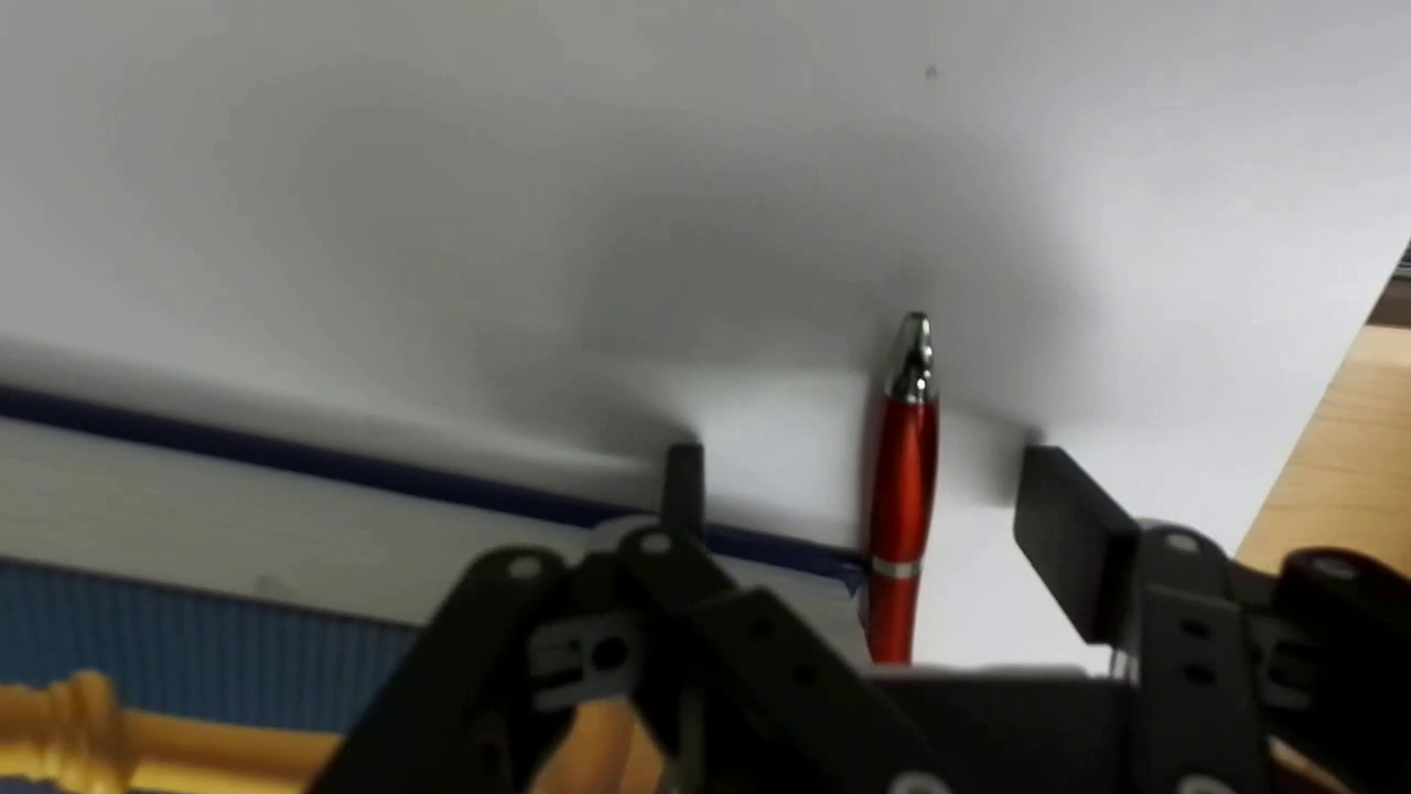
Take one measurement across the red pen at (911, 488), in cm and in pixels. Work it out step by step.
Physical size ~ 1.2 cm
Endpoints: (873, 485), (934, 490)
Size in the image = sqrt((934 - 873)**2 + (490 - 485)**2) = 61 px
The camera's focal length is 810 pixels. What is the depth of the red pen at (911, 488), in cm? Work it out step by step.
Depth = focal length * physical size / size in the image = 810 * 1.2 / 61 = 15.9 cm
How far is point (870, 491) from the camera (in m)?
0.169
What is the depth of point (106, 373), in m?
0.153
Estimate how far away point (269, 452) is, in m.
0.162
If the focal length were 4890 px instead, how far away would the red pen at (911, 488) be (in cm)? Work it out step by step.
Depth = focal length * physical size / size in the image = 4890 * 1.2 / 61 = 96.2 cm
